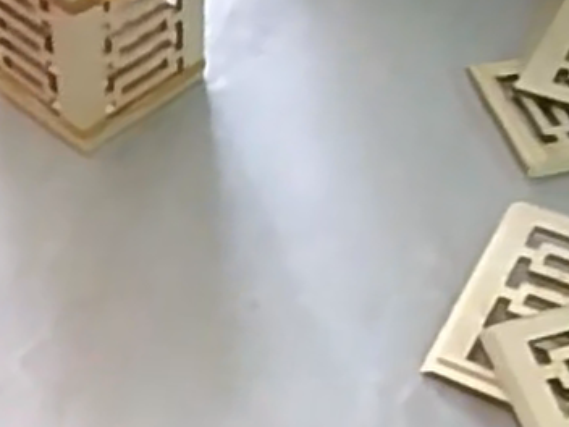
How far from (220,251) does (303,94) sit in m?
0.09

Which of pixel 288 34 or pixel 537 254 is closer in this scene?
pixel 537 254

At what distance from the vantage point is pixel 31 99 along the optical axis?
0.46 meters

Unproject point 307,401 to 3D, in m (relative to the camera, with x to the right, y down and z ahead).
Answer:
(0.008, 0.062, 0.392)

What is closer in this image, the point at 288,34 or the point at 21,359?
the point at 21,359

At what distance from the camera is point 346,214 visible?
0.45 metres

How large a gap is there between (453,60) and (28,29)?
180 millimetres

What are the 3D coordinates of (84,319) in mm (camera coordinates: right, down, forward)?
(-68, 36, 401)

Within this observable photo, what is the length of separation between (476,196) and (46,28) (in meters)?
0.17

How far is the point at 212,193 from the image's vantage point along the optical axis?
0.44 m

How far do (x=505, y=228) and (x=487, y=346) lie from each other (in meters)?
0.05

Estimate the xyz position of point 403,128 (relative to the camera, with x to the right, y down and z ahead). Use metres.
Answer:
(0.048, -0.034, 0.477)

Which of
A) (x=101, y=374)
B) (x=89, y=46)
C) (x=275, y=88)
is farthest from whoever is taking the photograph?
(x=275, y=88)

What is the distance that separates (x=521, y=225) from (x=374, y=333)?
6.9 centimetres

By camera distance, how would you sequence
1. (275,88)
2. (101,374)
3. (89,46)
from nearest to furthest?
(101,374), (89,46), (275,88)

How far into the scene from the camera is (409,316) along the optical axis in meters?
0.41

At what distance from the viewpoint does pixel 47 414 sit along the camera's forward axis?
37.8 centimetres

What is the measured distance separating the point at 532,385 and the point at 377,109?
145 millimetres

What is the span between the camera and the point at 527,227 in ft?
1.40

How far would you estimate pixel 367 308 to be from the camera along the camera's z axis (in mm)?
414

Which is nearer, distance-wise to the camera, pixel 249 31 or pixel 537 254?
pixel 537 254

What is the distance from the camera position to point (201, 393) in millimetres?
389

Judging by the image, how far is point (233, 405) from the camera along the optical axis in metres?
0.39
